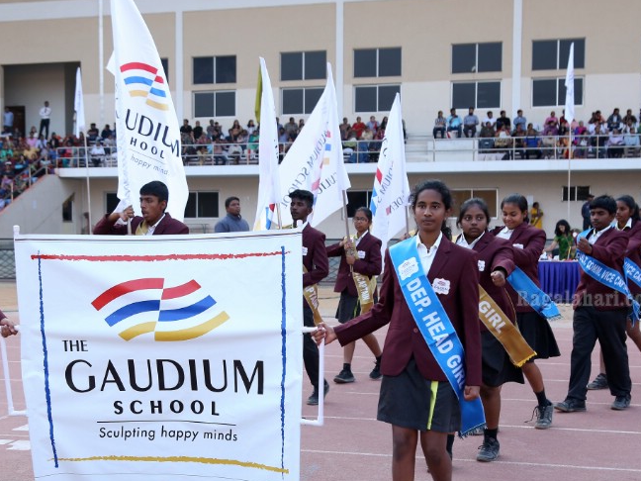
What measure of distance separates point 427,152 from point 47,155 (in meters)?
14.3

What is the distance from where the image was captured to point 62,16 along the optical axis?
3590 centimetres

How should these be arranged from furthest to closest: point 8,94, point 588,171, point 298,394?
point 8,94, point 588,171, point 298,394

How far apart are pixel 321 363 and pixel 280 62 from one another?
99.0 ft

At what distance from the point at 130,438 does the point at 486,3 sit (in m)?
30.1

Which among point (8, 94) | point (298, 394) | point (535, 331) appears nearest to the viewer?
point (298, 394)

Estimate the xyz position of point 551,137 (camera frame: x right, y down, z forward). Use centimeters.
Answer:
(727, -325, 2937)

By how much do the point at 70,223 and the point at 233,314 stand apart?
31.0m

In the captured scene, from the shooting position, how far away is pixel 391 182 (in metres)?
13.3

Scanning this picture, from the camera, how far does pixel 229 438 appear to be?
493cm

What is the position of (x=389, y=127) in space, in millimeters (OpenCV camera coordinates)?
(1027, -1699, 13843)

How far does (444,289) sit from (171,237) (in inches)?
59.0

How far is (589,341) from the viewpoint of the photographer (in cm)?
861

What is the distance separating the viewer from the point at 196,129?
33.4 meters

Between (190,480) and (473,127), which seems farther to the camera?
(473,127)

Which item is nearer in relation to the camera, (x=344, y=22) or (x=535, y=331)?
(x=535, y=331)

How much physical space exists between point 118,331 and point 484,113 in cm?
2924

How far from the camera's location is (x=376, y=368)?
10.2 metres

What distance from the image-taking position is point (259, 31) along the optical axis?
113ft

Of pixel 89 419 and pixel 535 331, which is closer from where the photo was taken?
pixel 89 419

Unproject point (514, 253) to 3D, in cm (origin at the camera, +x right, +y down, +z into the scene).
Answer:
(159, 11, 759)

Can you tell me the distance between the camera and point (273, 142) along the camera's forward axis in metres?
8.91

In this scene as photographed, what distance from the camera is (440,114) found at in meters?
32.0
